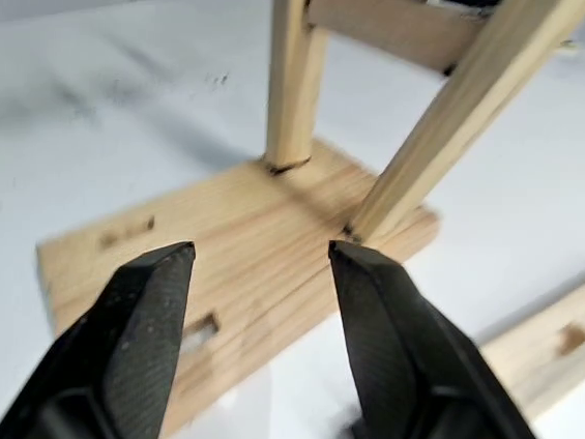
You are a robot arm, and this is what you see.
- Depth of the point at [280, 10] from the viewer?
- About 18.6 centimetres from the camera.
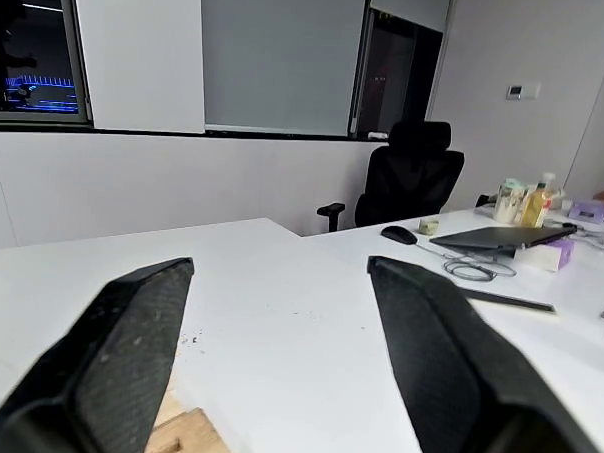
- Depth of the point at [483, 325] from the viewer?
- About 6.1 centimetres from the camera.
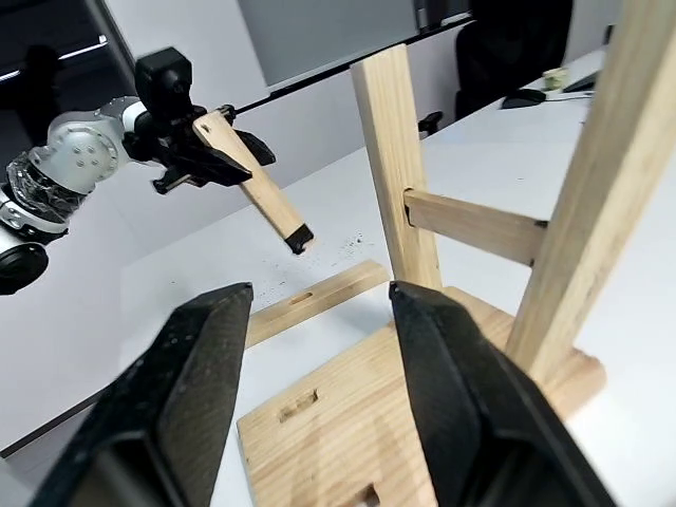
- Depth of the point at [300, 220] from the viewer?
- About 26.7 centimetres from the camera.
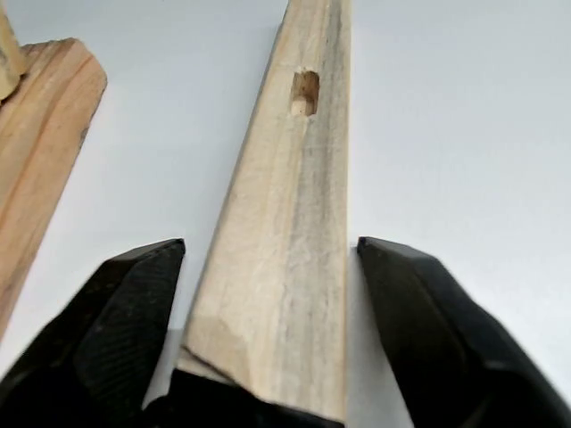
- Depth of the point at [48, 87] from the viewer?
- About 12.8 centimetres from the camera.
